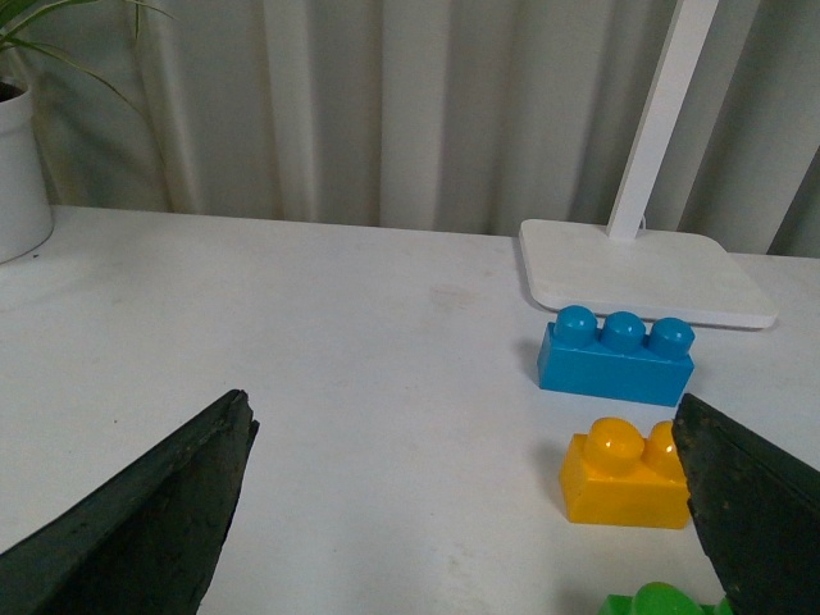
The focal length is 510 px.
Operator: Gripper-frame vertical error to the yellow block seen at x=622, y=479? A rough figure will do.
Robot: down 13 cm
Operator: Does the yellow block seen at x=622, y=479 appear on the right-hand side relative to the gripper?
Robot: yes
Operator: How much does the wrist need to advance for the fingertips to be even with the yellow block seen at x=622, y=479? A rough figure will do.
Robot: 10 cm
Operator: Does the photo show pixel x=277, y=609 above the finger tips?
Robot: no
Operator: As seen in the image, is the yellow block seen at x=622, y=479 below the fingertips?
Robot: yes
